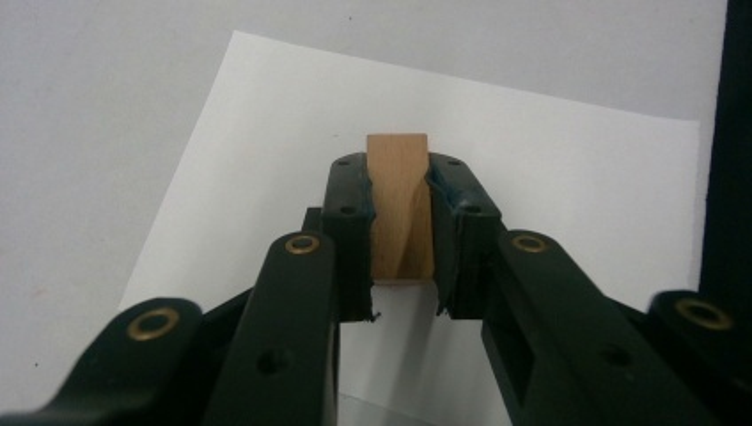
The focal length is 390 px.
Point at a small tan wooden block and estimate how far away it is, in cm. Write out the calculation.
Location: (398, 151)
Endpoints: (397, 136), (403, 280)
Size in pixels = sqrt((403 - 397)**2 + (280 - 136)**2) = 144 px
Physical size ~ 3.8 cm
Depth = focal length * physical size / size in pixels = 390 * 3.8 / 144 = 10.3 cm
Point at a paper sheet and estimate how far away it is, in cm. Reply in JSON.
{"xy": [584, 167], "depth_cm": 11.4}
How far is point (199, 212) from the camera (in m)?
0.12
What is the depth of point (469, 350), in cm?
10.3
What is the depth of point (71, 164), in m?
0.13
